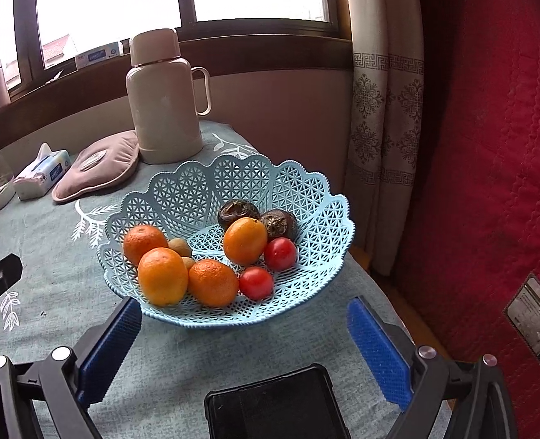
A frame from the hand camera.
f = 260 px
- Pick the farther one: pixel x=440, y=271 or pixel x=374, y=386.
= pixel x=440, y=271
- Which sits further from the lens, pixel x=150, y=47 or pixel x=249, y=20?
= pixel x=249, y=20
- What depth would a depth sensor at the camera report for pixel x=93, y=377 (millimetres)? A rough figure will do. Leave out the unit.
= 56
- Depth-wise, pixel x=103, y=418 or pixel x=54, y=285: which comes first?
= pixel x=103, y=418
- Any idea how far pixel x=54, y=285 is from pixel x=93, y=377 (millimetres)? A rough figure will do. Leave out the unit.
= 230
